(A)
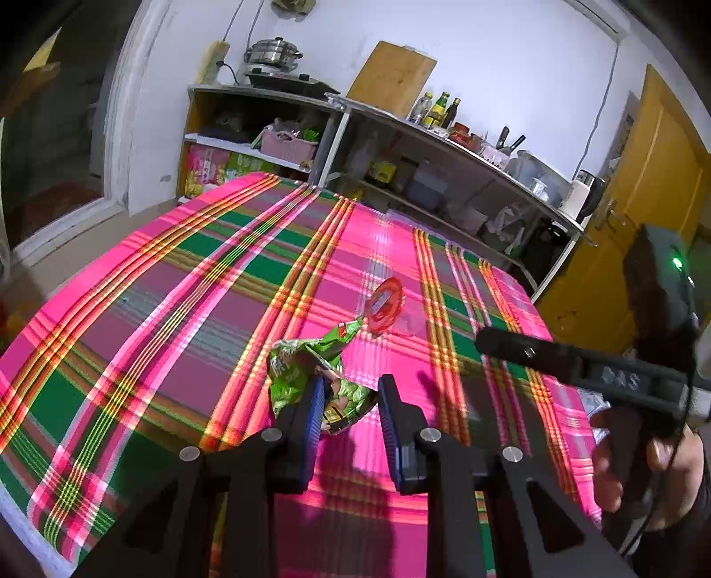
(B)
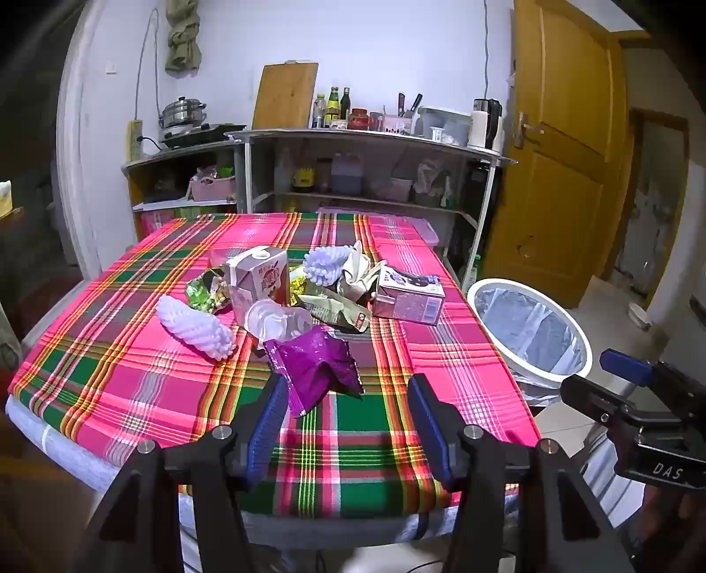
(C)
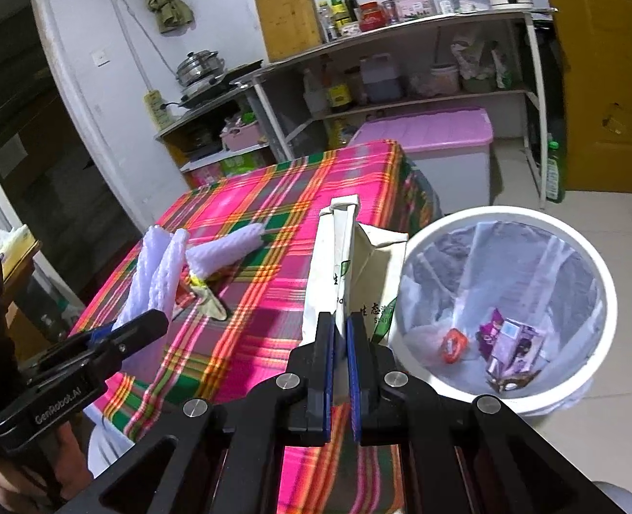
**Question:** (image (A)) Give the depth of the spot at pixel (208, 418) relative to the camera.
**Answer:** 0.125 metres from the camera.

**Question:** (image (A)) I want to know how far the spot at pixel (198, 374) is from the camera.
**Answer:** 0.142 metres, roughly.

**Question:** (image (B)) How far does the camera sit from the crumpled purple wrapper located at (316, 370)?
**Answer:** I'd estimate 0.182 metres.

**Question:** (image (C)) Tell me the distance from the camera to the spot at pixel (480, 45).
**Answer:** About 0.772 metres.

